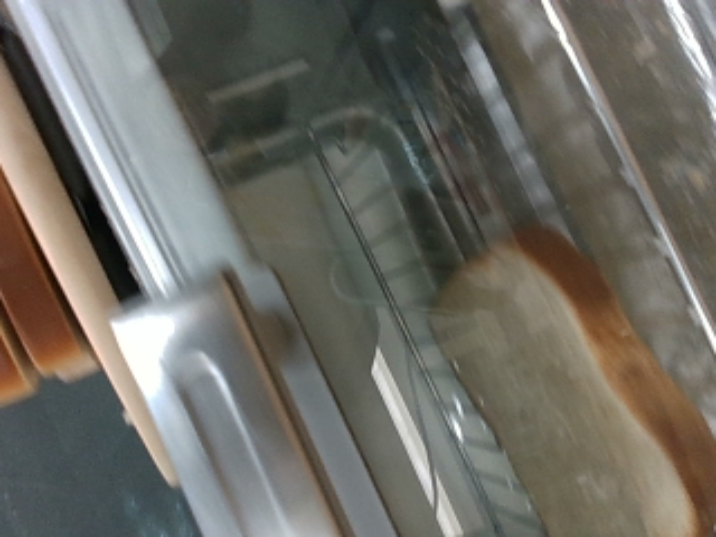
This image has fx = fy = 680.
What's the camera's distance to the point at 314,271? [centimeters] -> 38.1 centimeters.
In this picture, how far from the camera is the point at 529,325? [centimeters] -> 21.2 centimeters.
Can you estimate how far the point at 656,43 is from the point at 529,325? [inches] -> 4.0 inches.
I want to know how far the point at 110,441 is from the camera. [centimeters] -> 45.8 centimeters.
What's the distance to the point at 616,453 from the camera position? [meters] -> 0.199 meters.
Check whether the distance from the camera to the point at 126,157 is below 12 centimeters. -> Nope.
